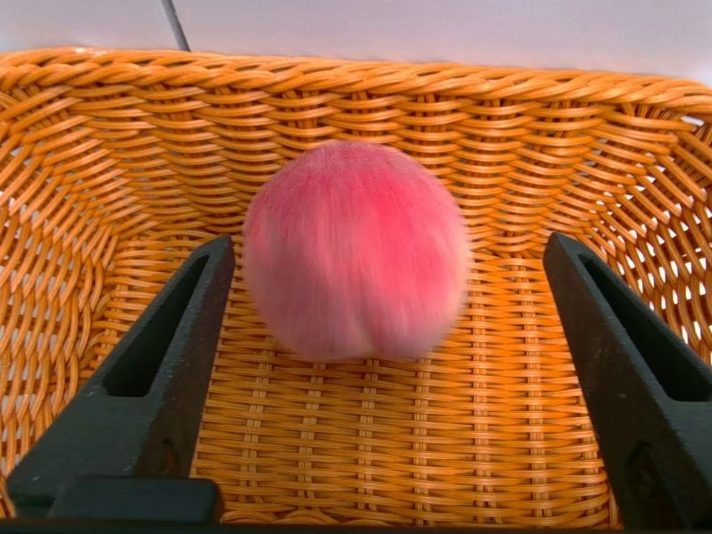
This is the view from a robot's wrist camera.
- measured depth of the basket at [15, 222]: 18 cm
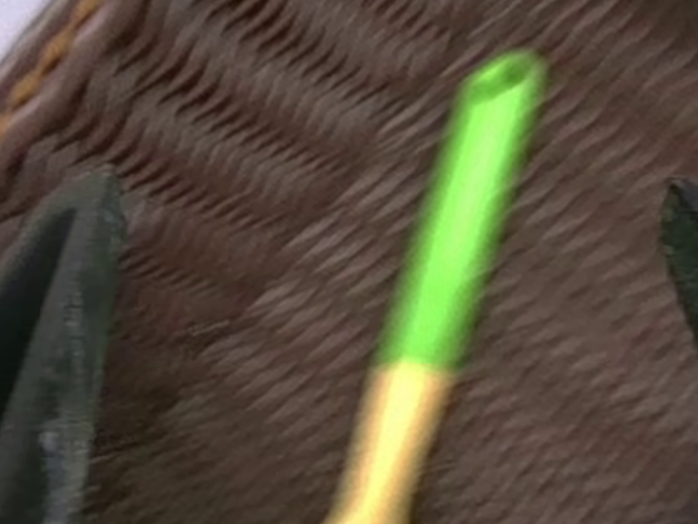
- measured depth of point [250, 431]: 26 cm
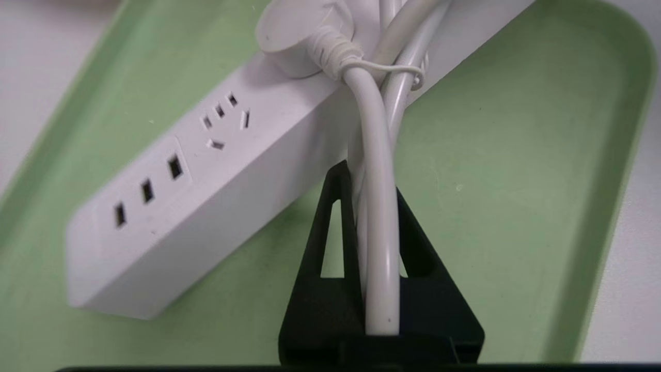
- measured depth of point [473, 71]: 18 cm
